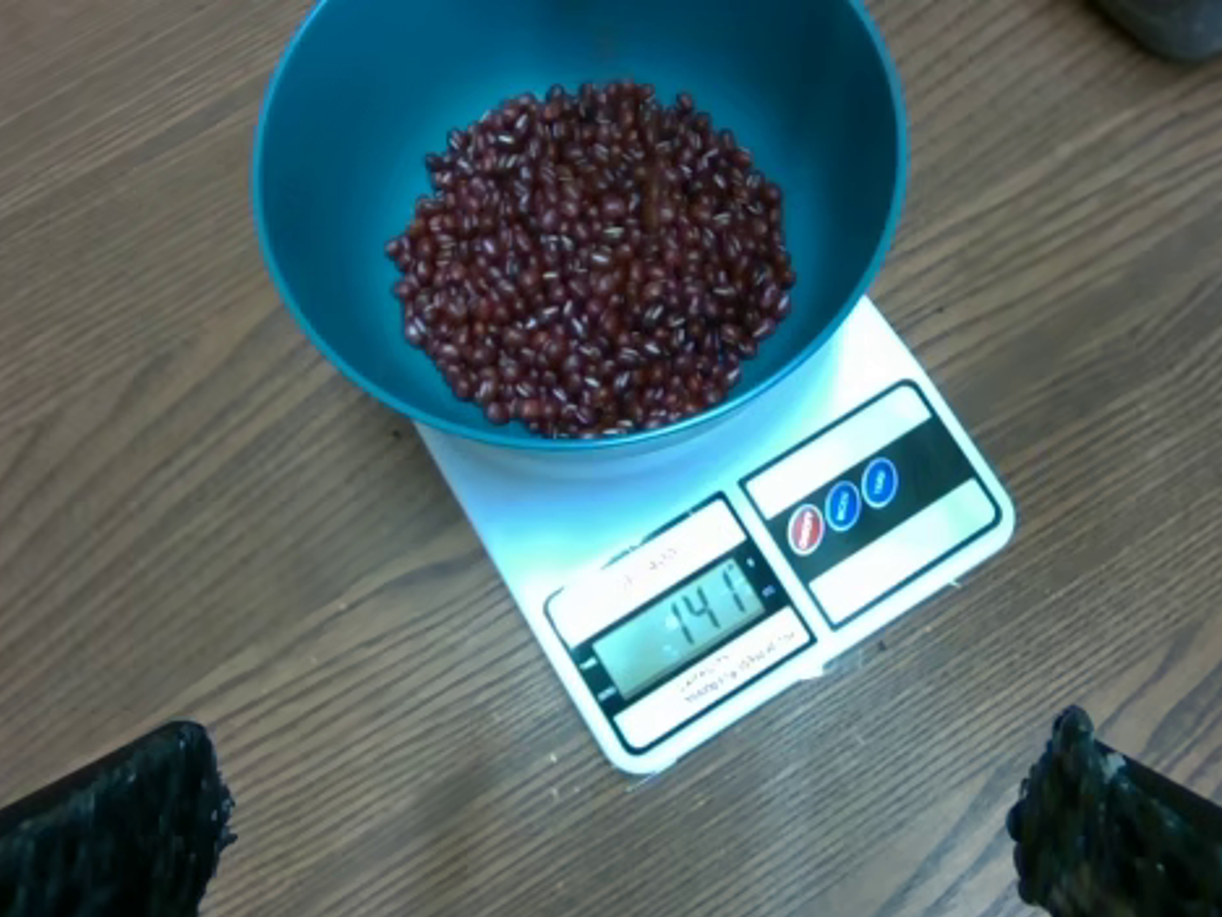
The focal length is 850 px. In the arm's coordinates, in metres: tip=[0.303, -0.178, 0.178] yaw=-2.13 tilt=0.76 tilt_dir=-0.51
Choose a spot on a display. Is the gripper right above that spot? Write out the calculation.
Display: at (685, 628)
Spot straight below the gripper: (656, 748)
Offset right in the picture ~ 0.009 m
Offset up in the picture ~ 0.036 m
Picture right, in the arm's axes = (cos(yaw), sin(yaw)) = (cos(-2.13), sin(-2.13)) = (-0.531, -0.848)
Picture up, in the arm's axes = (-sin(yaw), cos(yaw)) = (0.848, -0.531)
Move = offset right * picture right + offset up * picture up = 0.009 * (-0.531, -0.848) + 0.036 * (0.848, -0.531) = (0.026, -0.027) m
Target = tip + move = (0.303, -0.178) + (0.026, -0.027) = (0.329, -0.205) m
Length of the move = sqrt(0.026**2 + (-0.027)**2) = 0.037 m
Lined up (within 0.02 m)? 0.037 >= 0.02, so no
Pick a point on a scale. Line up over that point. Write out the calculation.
Scale: at (896, 497)
Spot straight below the gripper: (656, 748)
Offset right in the picture ~ 0.077 m
Offset up in the picture ~ 0.077 m
Picture right, in the arm's axes = (cos(yaw), sin(yaw)) = (cos(-2.13), sin(-2.13)) = (-0.531, -0.848)
Picture up, in the arm's axes = (-sin(yaw), cos(yaw)) = (0.848, -0.531)
Move = offset right * picture right + offset up * picture up = 0.077 * (-0.531, -0.848) + 0.077 * (0.848, -0.531) = (0.024, -0.106) m
Target = tip + move = (0.303, -0.178) + (0.024, -0.106) = (0.327, -0.284) m
Length of the move = sqrt(0.024**2 + (-0.106)**2) = 0.109 m
Lined up before the move (within 0.02 m)? 0.109 >= 0.02, so no
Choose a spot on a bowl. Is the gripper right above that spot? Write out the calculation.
Bowl: at (335, 158)
Spot straight below the gripper: (656, 748)
Offset right in the picture ~ -0.092 m
Offset up in the picture ~ 0.163 m
Picture right, in the arm's axes = (cos(yaw), sin(yaw)) = (cos(-2.13), sin(-2.13)) = (-0.531, -0.848)
Picture up, in the arm's axes = (-sin(yaw), cos(yaw)) = (0.848, -0.531)
Move = offset right * picture right + offset up * picture up = -0.092 * (-0.531, -0.848) + 0.163 * (0.848, -0.531) = (0.187, -0.009) m
Target = tip + move = (0.303, -0.178) + (0.187, -0.009) = (0.490, -0.187) m
Length of the move = sqrt(0.187**2 + (-0.009)**2) = 0.187 m
Lined up (within 0.02 m)? 0.187 >= 0.02, so no
